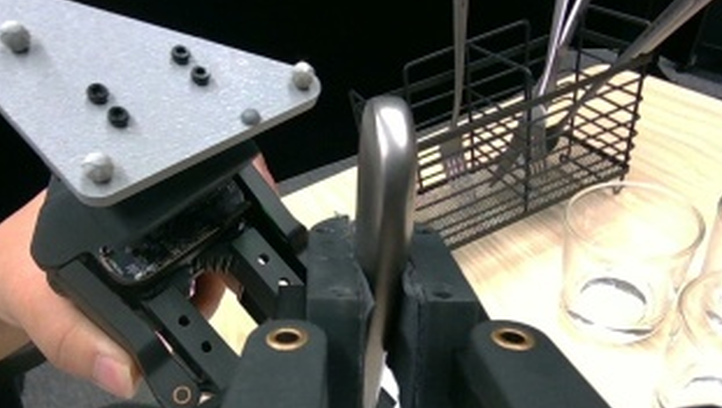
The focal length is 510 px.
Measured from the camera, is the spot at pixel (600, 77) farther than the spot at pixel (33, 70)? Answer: yes
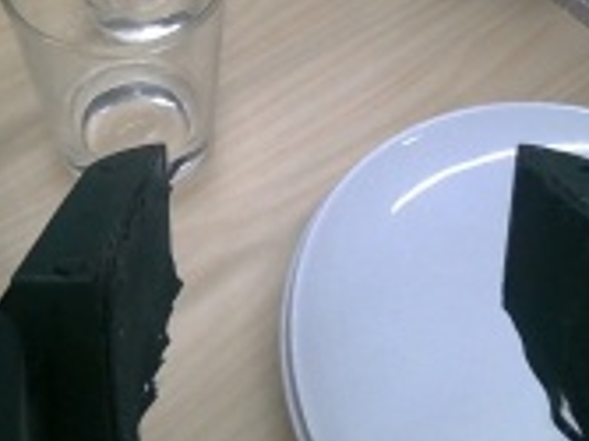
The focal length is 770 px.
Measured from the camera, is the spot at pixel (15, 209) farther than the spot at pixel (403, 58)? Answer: no
